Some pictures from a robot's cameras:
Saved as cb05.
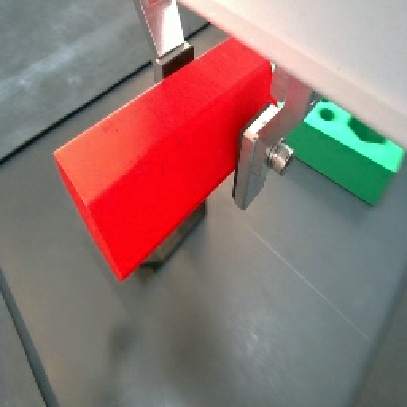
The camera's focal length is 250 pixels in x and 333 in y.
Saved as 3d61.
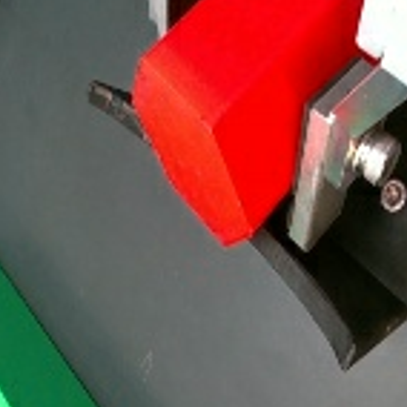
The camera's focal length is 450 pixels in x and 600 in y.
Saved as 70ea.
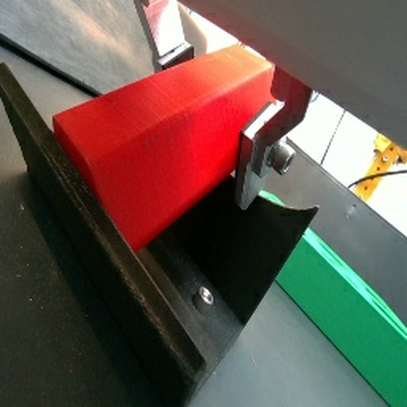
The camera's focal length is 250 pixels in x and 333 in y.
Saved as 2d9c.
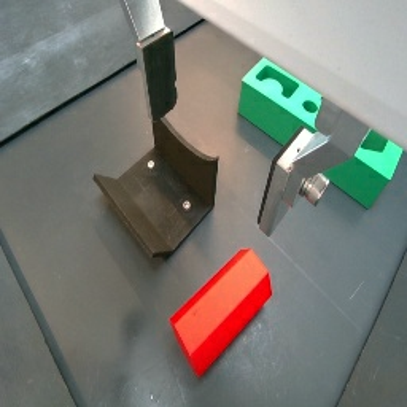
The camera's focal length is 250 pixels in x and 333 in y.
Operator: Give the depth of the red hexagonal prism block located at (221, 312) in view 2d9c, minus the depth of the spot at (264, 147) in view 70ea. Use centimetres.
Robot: 12.9 centimetres
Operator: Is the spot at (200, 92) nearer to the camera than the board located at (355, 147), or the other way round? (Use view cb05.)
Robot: The spot at (200, 92)
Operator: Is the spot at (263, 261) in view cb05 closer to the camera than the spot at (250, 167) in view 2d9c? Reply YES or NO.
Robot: YES
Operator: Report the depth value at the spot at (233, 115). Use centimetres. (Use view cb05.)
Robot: 13.8 centimetres
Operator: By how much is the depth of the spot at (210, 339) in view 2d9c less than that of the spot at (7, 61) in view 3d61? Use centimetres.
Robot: 11.4 centimetres
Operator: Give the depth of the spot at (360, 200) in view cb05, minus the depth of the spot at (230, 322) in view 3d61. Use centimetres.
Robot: 10.4 centimetres
